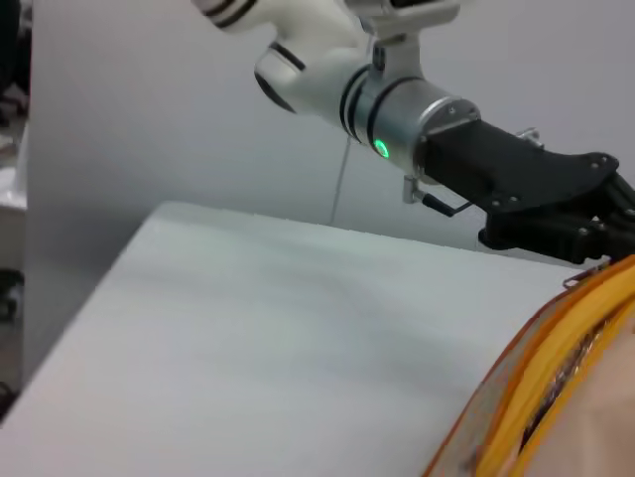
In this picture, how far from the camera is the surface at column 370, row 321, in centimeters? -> Depth: 58.3 cm.
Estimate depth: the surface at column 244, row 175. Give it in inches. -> It's roughly 31.4 in from the lens.
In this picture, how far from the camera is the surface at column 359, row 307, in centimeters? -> 60.6 cm.
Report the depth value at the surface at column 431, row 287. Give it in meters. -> 0.694 m, roughly.
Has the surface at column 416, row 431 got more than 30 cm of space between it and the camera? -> yep
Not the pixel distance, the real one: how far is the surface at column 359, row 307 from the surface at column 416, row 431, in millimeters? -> Roughly 184 mm in a straight line.
